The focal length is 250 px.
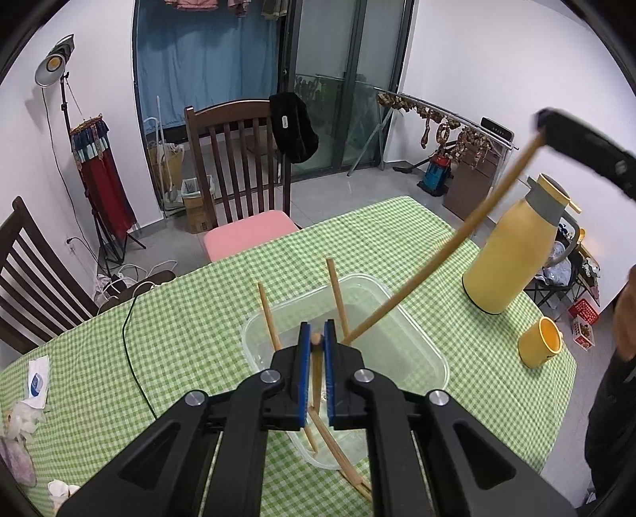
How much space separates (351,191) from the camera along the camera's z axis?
2.175 metres

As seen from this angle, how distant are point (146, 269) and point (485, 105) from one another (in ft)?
10.512

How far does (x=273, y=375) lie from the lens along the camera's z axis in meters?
0.083

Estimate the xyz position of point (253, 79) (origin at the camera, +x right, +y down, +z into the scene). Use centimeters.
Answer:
(-71.4, -216.5, 212.1)

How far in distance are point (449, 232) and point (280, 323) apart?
0.606m

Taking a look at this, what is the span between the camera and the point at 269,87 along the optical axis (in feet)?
7.412

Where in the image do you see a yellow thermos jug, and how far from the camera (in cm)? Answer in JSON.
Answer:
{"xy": [513, 255], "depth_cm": 35.2}

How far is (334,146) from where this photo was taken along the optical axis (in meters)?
2.190

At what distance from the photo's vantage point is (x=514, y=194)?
5.657 ft

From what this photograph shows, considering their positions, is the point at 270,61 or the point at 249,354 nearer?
the point at 249,354

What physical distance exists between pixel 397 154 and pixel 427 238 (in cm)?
246.0

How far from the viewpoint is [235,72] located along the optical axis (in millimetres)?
1983

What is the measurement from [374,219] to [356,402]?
589mm

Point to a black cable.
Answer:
(125, 345)

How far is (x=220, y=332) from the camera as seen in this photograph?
37.3 centimetres

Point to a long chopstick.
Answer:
[437,255]

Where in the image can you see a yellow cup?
[543, 346]

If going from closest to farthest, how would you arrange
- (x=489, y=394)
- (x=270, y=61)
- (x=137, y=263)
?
(x=489, y=394) < (x=137, y=263) < (x=270, y=61)

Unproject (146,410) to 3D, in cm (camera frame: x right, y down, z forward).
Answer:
(-25.8, 21.8, 25.9)

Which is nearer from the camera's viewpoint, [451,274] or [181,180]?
[451,274]

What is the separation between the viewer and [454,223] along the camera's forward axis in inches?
80.31

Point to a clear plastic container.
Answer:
(417,330)
